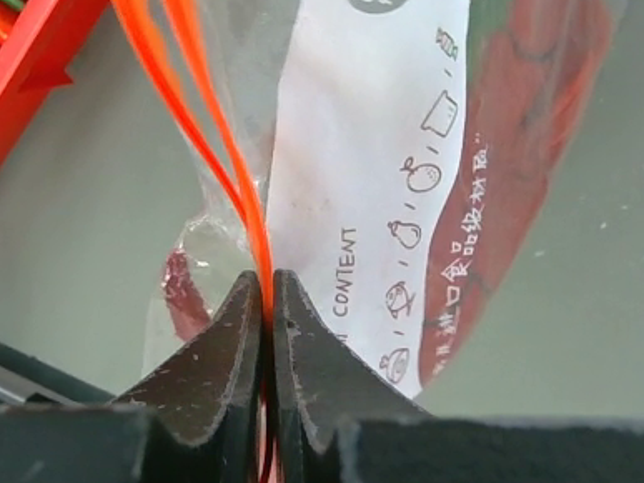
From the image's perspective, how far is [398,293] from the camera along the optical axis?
0.165 meters

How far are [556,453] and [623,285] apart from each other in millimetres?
323

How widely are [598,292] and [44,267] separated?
34.6 centimetres

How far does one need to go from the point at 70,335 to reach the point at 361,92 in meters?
0.373

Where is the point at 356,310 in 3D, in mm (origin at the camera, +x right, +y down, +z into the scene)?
(8, 16, 160)

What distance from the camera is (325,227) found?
148mm

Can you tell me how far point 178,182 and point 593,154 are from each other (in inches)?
8.93

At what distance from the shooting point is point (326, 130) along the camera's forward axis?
0.469 ft

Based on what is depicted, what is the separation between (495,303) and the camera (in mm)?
351

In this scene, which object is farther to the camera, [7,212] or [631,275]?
[7,212]

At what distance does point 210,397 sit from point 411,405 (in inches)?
0.99

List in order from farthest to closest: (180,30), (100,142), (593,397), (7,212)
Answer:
(7,212) > (100,142) > (593,397) > (180,30)

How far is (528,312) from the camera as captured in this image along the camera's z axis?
0.347m

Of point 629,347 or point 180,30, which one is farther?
point 629,347

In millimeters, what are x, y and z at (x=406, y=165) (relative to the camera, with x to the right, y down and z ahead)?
(20, -18, 156)

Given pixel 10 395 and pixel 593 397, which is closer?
pixel 593 397

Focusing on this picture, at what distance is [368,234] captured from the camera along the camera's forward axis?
0.510ft

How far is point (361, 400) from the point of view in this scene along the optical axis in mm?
84

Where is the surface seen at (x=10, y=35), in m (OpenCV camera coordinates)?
(-0.150, -0.099, 0.300)

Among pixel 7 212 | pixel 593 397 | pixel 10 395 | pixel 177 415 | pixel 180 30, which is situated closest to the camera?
pixel 177 415

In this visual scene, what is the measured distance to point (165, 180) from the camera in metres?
0.390

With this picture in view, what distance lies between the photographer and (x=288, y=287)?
0.135 metres

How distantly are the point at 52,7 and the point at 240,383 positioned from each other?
264 millimetres
